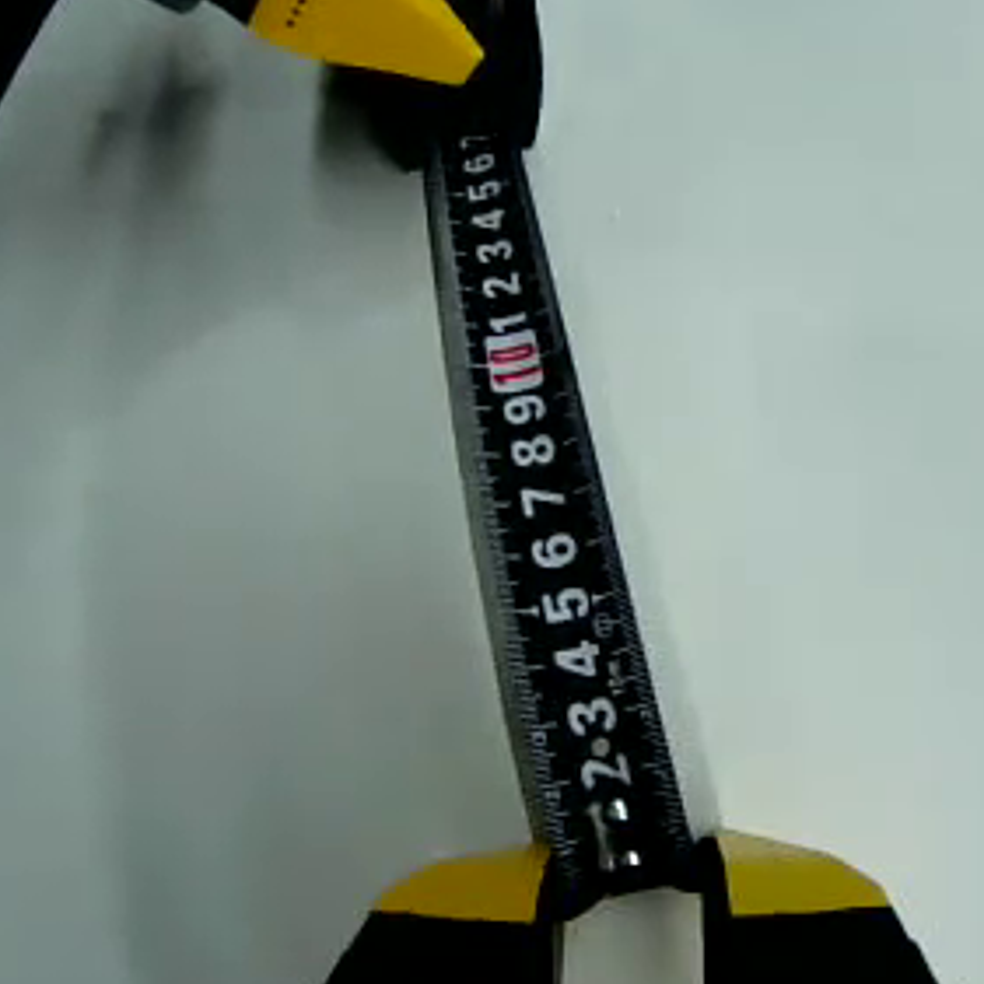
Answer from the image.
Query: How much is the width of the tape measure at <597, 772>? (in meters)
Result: Approximately 0.025 m
